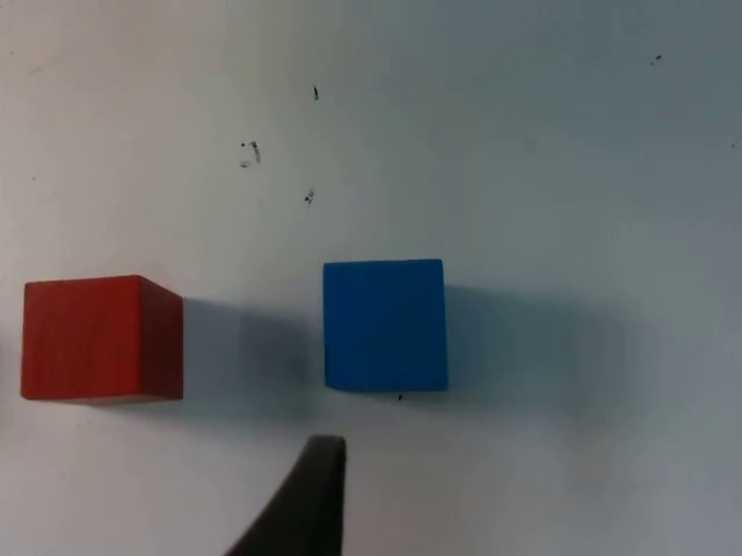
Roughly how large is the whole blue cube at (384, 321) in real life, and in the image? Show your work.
Actual span ≈ 5.2 cm
Edges: (383, 262), (386, 390)
Apparent span = √((386 − 383)² + (390 − 262)²) = 128 px
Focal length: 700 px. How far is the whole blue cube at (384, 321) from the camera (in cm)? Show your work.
Depth = focal length × actual span ÷ apparent span = 700 × 5.2 ÷ 128 = 28.4 cm
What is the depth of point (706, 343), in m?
0.317
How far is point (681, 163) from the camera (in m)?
0.334
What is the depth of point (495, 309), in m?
0.330
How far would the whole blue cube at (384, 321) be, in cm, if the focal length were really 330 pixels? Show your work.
Depth = focal length × actual span ÷ apparent span = 330 × 5.2 ÷ 128 = 13.4 cm
